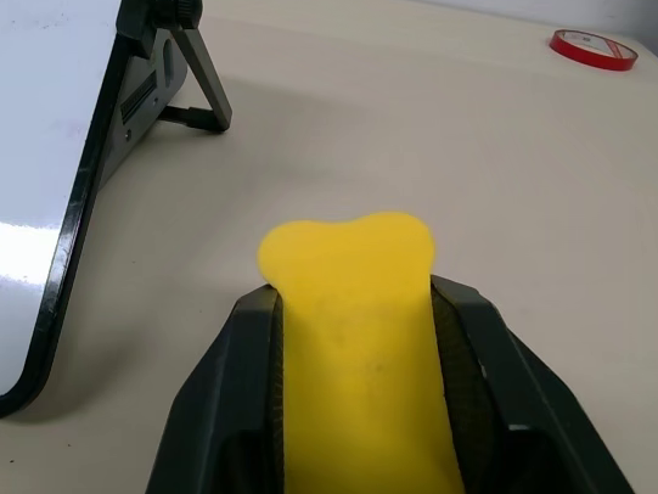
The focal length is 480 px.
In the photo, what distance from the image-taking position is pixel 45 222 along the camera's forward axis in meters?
0.128

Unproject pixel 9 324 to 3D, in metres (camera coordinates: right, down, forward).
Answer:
(-0.083, 0.020, 0.120)

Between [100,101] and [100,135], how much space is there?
0.011 metres

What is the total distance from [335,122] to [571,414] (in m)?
0.248

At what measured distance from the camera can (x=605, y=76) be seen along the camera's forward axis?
0.470 metres

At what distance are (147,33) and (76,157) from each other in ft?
0.152

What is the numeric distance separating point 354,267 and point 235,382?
41mm

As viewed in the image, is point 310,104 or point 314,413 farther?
point 310,104

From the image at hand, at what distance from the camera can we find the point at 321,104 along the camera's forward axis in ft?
1.010

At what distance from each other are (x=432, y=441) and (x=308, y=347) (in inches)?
1.08

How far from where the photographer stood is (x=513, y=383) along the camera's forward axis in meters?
0.067

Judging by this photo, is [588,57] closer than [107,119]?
No

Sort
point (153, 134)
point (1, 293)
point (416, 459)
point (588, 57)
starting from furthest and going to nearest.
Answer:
point (588, 57)
point (153, 134)
point (1, 293)
point (416, 459)

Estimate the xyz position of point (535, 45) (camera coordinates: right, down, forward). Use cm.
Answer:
(21.5, -21.0, 51.1)

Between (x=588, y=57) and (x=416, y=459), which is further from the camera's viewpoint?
(x=588, y=57)

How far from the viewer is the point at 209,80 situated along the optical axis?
7.99 inches

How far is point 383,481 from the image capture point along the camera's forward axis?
0.258 feet

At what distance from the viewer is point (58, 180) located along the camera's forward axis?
0.429 ft

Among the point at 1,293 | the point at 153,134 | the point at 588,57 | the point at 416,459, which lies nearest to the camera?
the point at 416,459

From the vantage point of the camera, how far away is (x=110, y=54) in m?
0.142

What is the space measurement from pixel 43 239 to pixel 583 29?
2.231 ft

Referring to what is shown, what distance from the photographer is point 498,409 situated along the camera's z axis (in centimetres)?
6.4

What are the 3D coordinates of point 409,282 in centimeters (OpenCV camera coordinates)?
(1.6, 0.7, 9.8)
